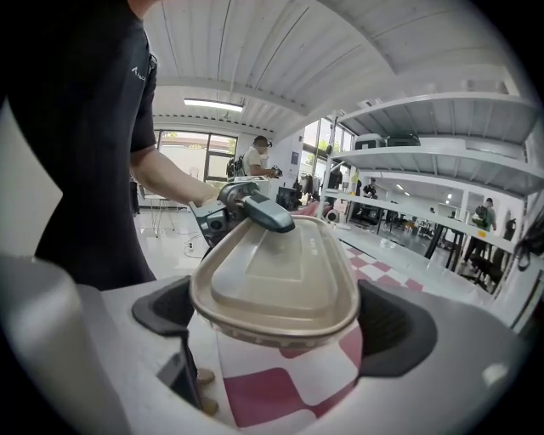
Depth-wise, of the spot at (x=294, y=101) and the spot at (x=268, y=135), the nearer is the spot at (x=294, y=101).
The camera's distance to the spot at (x=284, y=186) comes out to 5.28 m.
Relative to the camera, the spot at (x=298, y=198) sits at a depth of 5.58 m.
In the real scene, the spot at (x=303, y=193) and the spot at (x=268, y=135) are separated by 2.85 m, point to point.
